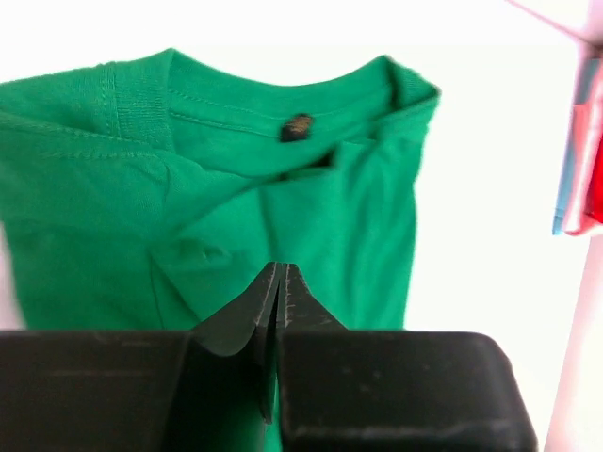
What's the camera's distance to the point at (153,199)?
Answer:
17.1 cm
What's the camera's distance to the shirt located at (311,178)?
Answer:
21.9 cm
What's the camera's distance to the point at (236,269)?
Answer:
20.2 cm
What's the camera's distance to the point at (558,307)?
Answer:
52.8 cm
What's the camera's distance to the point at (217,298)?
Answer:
19.5 cm
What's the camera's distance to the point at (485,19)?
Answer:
26.9 cm
